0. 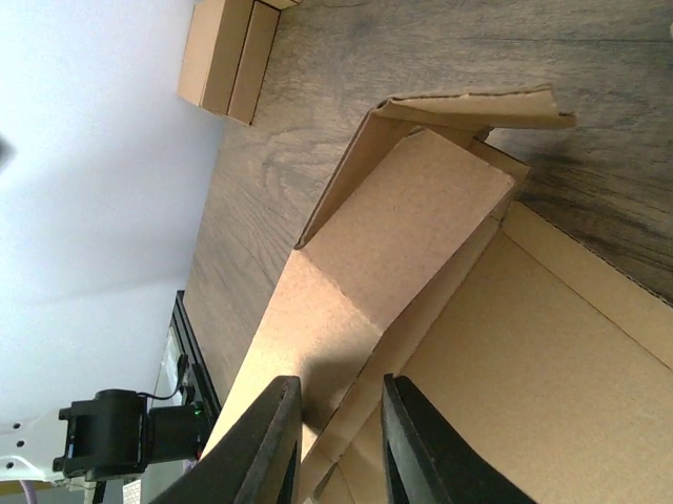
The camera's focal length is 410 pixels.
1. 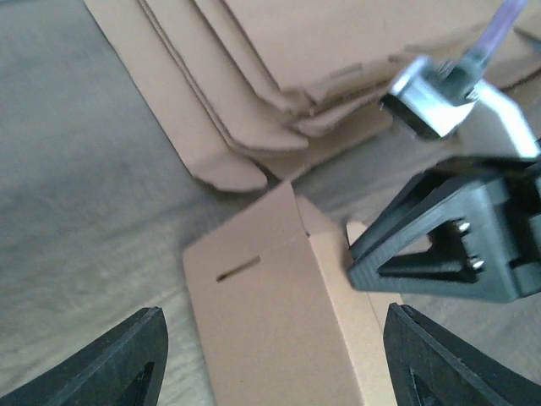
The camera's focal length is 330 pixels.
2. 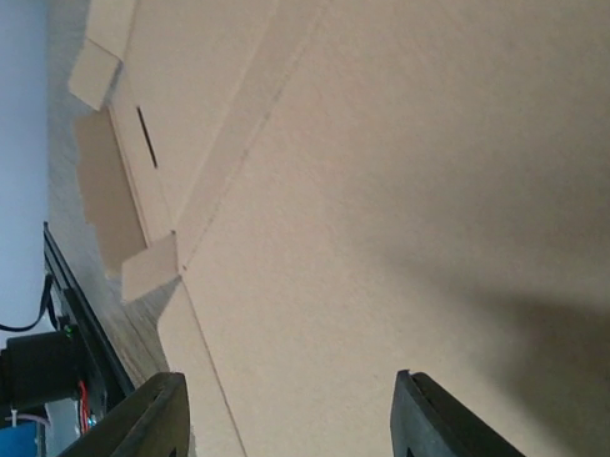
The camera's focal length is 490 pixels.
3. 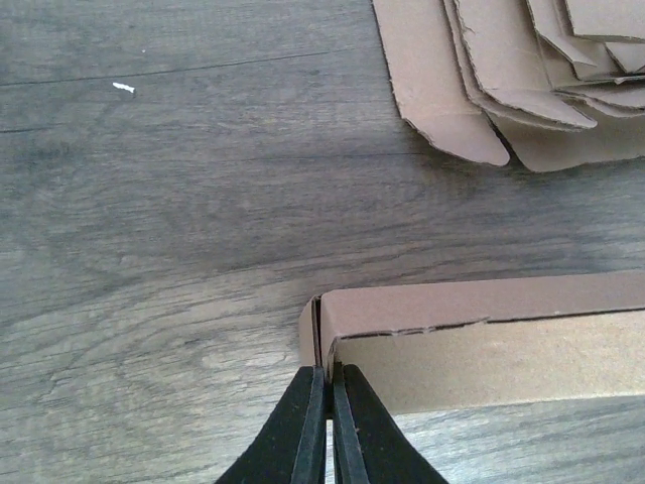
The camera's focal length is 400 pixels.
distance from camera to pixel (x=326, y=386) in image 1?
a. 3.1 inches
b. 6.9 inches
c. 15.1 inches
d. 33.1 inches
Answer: b
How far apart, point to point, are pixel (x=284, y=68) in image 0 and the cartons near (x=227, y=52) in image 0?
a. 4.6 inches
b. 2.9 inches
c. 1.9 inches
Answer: b
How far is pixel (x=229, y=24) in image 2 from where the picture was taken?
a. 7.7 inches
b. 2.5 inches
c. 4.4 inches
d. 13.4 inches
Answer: a
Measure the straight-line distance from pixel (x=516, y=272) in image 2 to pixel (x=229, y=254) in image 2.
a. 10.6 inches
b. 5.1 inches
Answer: b
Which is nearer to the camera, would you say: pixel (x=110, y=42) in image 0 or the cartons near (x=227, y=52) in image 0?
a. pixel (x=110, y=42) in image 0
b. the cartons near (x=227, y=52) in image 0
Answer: b
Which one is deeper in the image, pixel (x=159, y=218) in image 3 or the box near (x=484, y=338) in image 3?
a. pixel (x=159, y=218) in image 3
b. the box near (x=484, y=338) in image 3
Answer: a
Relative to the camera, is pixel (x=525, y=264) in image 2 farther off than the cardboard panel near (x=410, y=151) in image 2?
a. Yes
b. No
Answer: b
